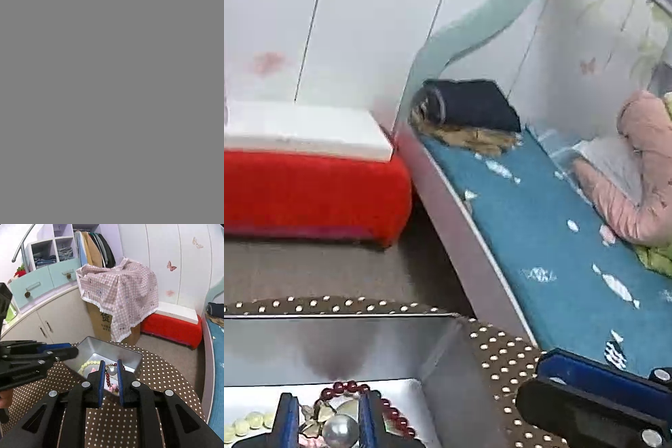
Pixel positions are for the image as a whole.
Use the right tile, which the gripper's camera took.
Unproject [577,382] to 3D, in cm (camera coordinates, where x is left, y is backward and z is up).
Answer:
(-5.0, -14.2, -5.5)

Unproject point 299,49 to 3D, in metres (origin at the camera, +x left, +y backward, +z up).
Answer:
(0.462, -1.292, 0.615)

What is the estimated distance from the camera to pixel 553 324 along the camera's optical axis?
2.813 ft

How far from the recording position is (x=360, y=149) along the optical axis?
1.262 m

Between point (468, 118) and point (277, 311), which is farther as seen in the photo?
point (468, 118)

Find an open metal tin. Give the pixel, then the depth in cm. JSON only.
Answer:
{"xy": [317, 319], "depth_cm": 19.0}

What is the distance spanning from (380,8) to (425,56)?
0.788ft

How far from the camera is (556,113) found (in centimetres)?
181.9

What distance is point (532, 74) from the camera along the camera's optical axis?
5.436 feet

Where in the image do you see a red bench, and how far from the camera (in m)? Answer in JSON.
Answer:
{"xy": [290, 192], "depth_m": 1.205}

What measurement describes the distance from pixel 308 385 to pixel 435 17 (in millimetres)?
1440

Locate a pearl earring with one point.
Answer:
(341, 431)

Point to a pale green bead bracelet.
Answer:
(236,429)

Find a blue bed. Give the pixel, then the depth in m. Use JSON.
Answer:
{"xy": [568, 260], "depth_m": 1.093}

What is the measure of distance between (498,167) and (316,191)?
0.593m

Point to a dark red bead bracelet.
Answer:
(398, 416)

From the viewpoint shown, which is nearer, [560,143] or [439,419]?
[439,419]

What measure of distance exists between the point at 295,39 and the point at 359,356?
1.334 meters

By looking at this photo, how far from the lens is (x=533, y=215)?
3.996 feet

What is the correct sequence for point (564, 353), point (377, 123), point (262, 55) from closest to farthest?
point (564, 353) < point (262, 55) < point (377, 123)

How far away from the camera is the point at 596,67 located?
1.725 meters

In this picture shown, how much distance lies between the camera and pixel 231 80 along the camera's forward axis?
1249mm

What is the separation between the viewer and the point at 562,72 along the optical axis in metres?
1.694
